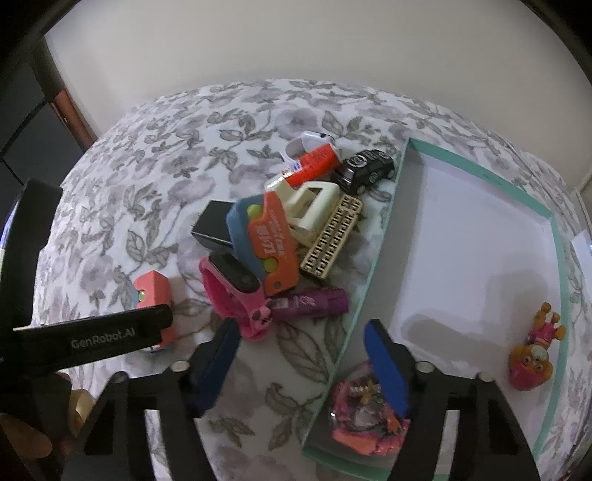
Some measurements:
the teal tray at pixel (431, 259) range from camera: 170 millimeters
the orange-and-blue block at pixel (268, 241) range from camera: 153 millimeters
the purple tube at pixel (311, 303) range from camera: 155 millimeters
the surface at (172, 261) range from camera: 197 millimeters
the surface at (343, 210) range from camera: 184 millimeters
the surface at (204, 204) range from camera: 224 millimeters
